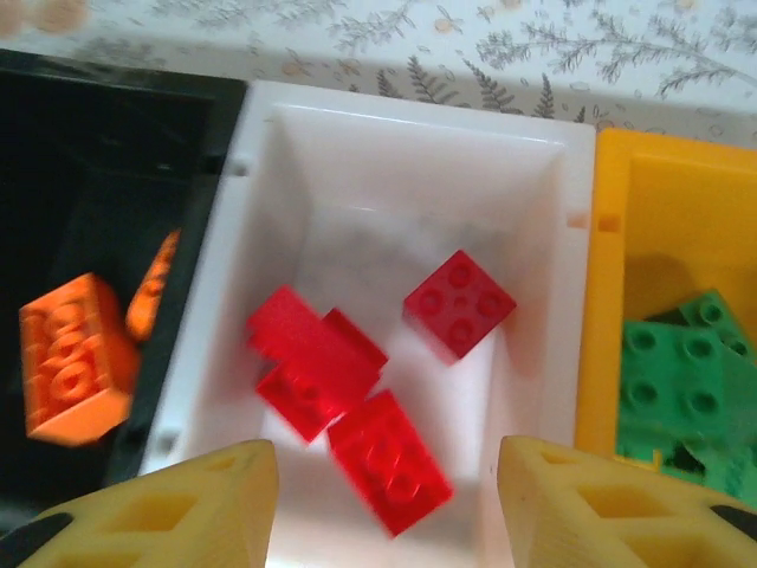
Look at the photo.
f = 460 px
Always grabbing the rightmost remaining item in view, which of the small orange block @ (x=79, y=355) or the red lego @ (x=380, y=450) gets picked second?
the small orange block
To drag the red lego @ (x=380, y=450) away from the small orange block @ (x=79, y=355), should I pull it leftward in the picture?
no
